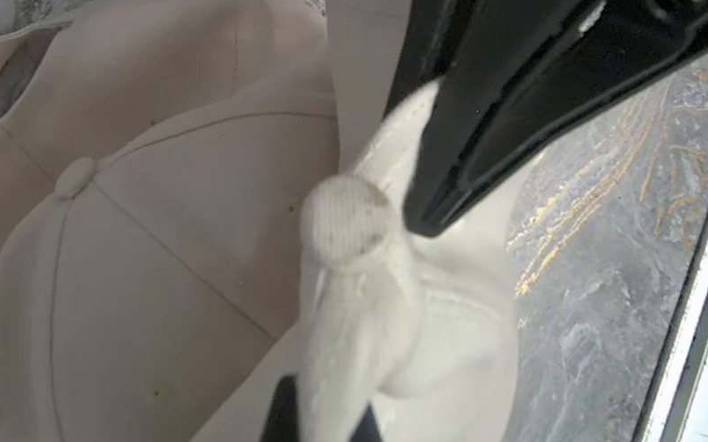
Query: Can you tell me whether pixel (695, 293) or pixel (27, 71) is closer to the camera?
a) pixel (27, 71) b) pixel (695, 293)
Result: a
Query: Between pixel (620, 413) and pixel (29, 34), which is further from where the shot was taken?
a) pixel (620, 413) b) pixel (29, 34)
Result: a
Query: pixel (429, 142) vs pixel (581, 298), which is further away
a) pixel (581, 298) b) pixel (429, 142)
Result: a
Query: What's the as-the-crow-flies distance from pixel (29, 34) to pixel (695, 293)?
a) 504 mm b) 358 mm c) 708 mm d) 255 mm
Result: b
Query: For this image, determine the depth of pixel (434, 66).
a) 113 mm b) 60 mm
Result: a
